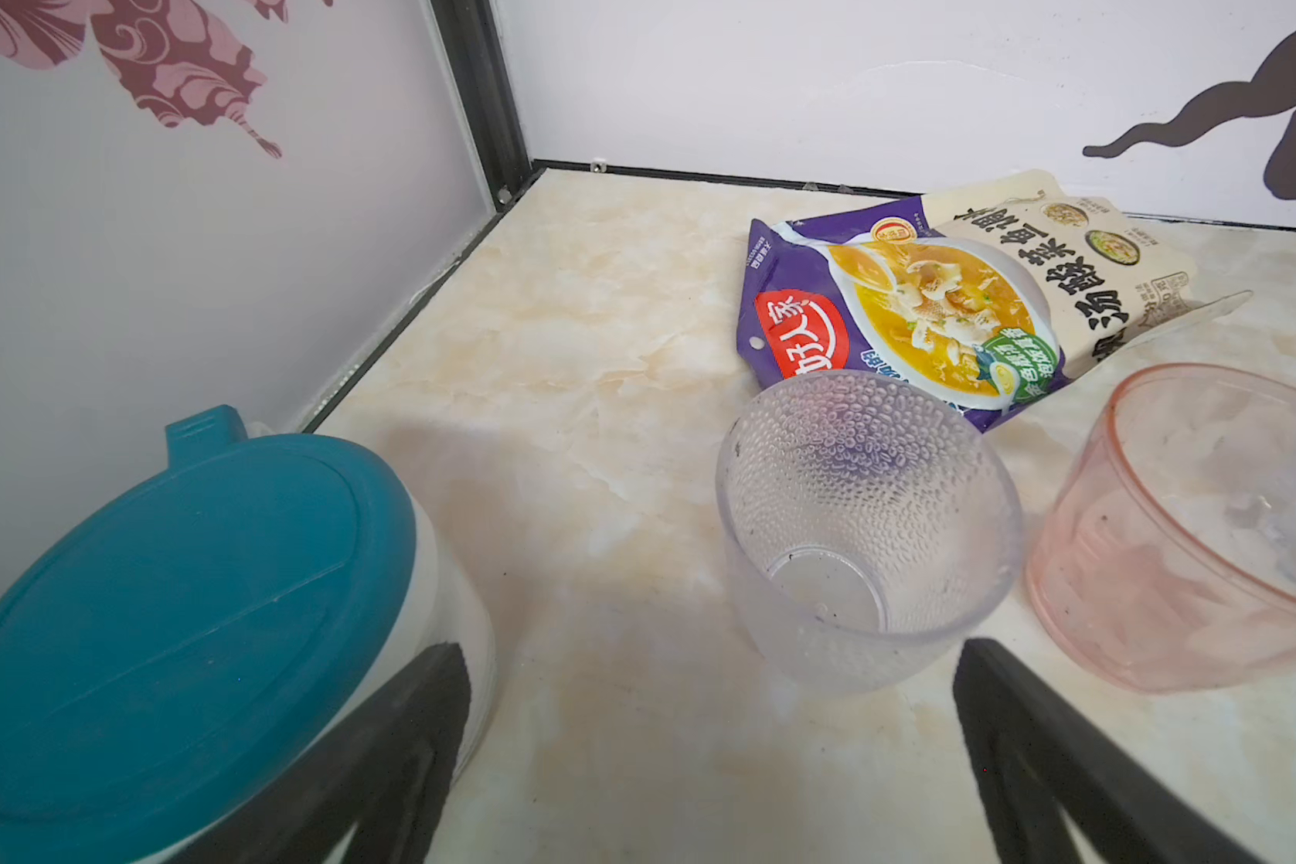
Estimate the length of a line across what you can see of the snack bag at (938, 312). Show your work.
Actual size ~ 23.3 cm
Opposite edges: (738, 348), (1194, 267)
Apparent size = sqrt((1194 - 738)**2 + (348 - 267)**2) = 463 px
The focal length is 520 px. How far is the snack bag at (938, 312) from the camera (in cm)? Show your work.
Distance from the camera = focal length * actual size / apparent size = 520 * 23.3 / 463 = 26.2 cm
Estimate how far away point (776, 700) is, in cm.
16.8
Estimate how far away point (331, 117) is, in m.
0.310
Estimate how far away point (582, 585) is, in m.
0.194
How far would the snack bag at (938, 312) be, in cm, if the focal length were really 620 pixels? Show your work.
Distance from the camera = focal length * actual size / apparent size = 620 * 23.3 / 463 = 31.2 cm
